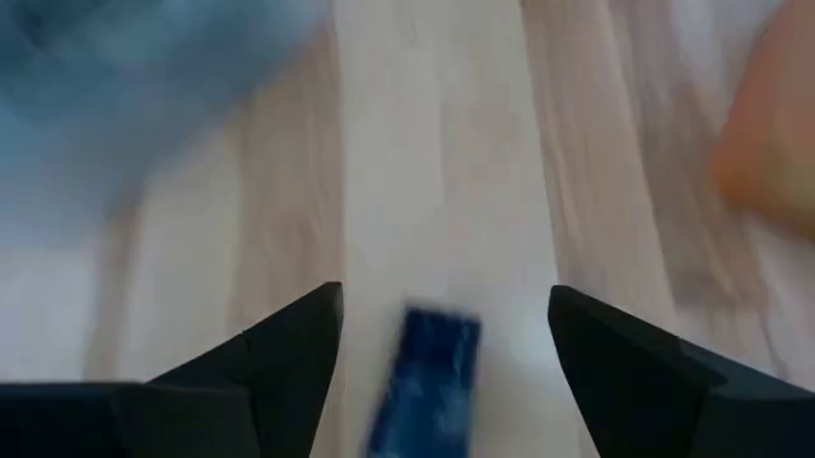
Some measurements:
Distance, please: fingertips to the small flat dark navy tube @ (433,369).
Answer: 4 cm.
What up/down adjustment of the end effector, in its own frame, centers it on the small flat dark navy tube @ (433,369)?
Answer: 4 cm down.
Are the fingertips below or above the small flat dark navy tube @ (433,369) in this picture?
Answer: Above.
